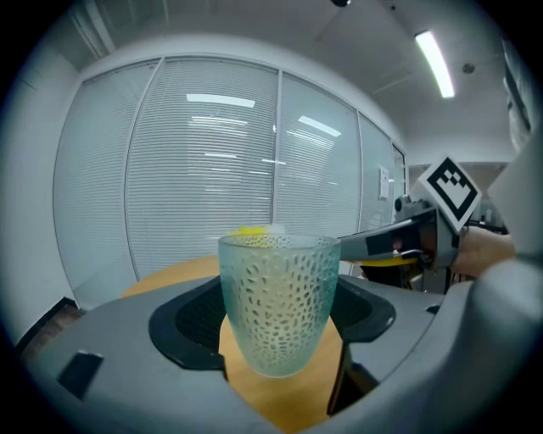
Between the cup at pixel (277, 292) and pixel (295, 189), the one closer to the camera is the cup at pixel (277, 292).
Looking at pixel (339, 107) and pixel (226, 230), the camera sits closer to pixel (226, 230).
In terms of distance to the camera, between pixel (355, 137) and pixel (203, 155) the larger belongs to pixel (355, 137).
The camera sees pixel (284, 224) at a depth of 1017 millimeters.
The depth of pixel (183, 120) is 644 millimeters.
A straight line from pixel (355, 137) to the cup at pixel (277, 292) would be 1826 millimeters long.
